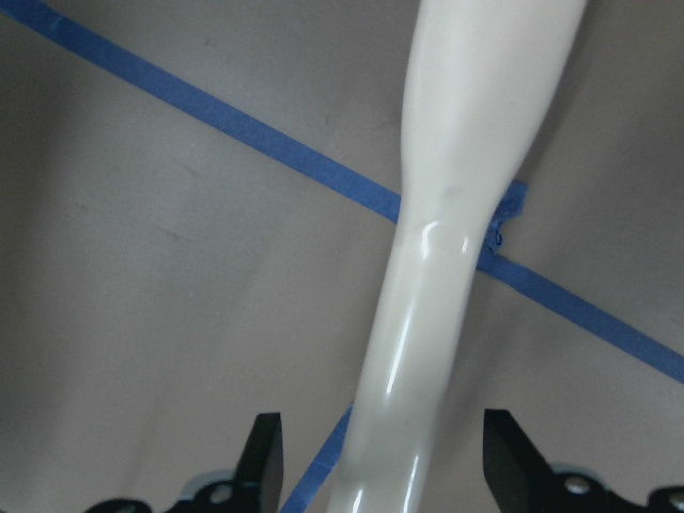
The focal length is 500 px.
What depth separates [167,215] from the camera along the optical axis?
0.641 ft

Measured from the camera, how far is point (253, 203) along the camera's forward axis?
0.628ft

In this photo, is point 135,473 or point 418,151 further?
point 135,473

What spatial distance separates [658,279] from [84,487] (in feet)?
0.909

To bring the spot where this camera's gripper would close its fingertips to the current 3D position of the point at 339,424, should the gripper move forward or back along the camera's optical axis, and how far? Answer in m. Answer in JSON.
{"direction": "forward", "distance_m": 0.062}

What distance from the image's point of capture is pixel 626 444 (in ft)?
0.709

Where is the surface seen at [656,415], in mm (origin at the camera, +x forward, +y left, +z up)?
(210, -133, -68)

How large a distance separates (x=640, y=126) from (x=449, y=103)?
0.088 metres

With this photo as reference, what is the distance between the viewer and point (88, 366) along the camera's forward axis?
22.1 centimetres

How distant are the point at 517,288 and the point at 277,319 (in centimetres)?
9.8

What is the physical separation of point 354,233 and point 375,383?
0.212 feet

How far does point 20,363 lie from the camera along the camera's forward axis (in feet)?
0.734

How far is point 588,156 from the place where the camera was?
6.98 inches

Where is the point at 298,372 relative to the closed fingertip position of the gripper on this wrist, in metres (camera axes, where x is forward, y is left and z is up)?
(0.055, 0.031, 0.007)

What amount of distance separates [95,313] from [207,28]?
0.413 feet

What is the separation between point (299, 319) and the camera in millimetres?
207

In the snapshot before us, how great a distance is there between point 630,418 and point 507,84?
0.163 m

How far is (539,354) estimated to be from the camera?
0.671ft

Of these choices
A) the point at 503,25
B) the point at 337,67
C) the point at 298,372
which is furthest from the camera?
the point at 298,372

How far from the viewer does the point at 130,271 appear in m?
0.205

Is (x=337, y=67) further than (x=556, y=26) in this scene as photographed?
Yes

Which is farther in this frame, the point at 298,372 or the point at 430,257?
the point at 298,372

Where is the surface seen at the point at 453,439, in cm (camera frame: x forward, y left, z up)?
(22.1, -4.9, -8.2)

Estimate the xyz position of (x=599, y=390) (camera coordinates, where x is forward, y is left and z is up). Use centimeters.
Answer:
(20.8, -10.7, -5.6)

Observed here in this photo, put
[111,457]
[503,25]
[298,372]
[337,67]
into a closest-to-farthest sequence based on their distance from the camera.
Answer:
[503,25] → [337,67] → [298,372] → [111,457]

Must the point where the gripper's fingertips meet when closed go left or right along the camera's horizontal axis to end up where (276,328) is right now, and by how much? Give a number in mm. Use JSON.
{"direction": "left", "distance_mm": 40}

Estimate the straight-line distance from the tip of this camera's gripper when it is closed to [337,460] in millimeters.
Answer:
80
